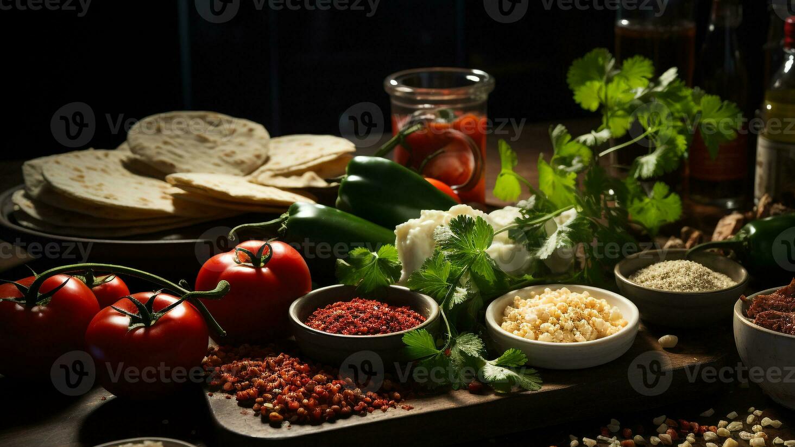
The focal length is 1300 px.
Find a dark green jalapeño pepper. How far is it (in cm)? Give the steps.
Pixel: (321, 233)
Edge pixels: (235, 227), (394, 240)
Apparent size = sqrt((394 - 235)**2 + (240 - 227)**2) = 160 px
True size ~ 12.6 cm
Distance = focal length * true size / apparent size = 1300 * 12.6 / 160 = 102.4 cm
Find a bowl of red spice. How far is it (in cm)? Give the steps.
Pixel: (359, 321)
Edge pixels: (291, 327), (439, 312)
Apparent size = sqrt((439 - 291)**2 + (327 - 312)**2) = 149 px
True size ~ 10.2 cm
Distance = focal length * true size / apparent size = 1300 * 10.2 / 149 = 89.0 cm
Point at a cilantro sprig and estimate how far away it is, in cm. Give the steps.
Pixel: (591, 179)
Edge pixels: (531, 250), (683, 82)
Apparent size = sqrt((683 - 531)**2 + (250 - 82)**2) = 227 px
True size ~ 18.3 cm
Distance = focal length * true size / apparent size = 1300 * 18.3 / 227 = 104.8 cm
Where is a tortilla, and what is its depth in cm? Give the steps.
Pixel: (102, 230)
Edge pixels: (17, 221), (224, 217)
Apparent size = sqrt((224 - 17)**2 + (221 - 217)**2) = 207 px
True size ~ 16.5 cm
Distance = focal length * true size / apparent size = 1300 * 16.5 / 207 = 103.6 cm
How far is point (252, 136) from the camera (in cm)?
124.6
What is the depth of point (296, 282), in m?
0.95
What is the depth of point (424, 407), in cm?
84.3
